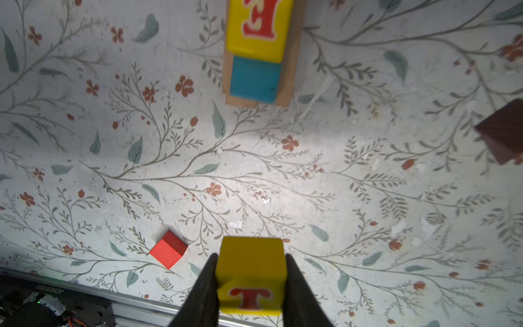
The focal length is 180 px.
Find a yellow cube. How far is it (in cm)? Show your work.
Pixel: (251, 266)
Edge pixels: (215, 274), (286, 277)
Size in pixels = sqrt((286 - 215)^2 + (277 - 274)^2) = 71 px
Physical size ≈ 2.9 cm
Depth = focal length * physical size / size in pixels = 180 * 2.9 / 71 = 7.4 cm
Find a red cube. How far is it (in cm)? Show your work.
Pixel: (167, 251)
Edge pixels: (159, 241), (179, 259)
Size in pixels = sqrt((179 - 159)^2 + (259 - 241)^2) = 27 px
Physical size ≈ 2.9 cm
Depth = focal length * physical size / size in pixels = 180 * 2.9 / 27 = 19.3 cm
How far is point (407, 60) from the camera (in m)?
0.136
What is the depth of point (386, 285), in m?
0.199
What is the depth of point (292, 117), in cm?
15.9
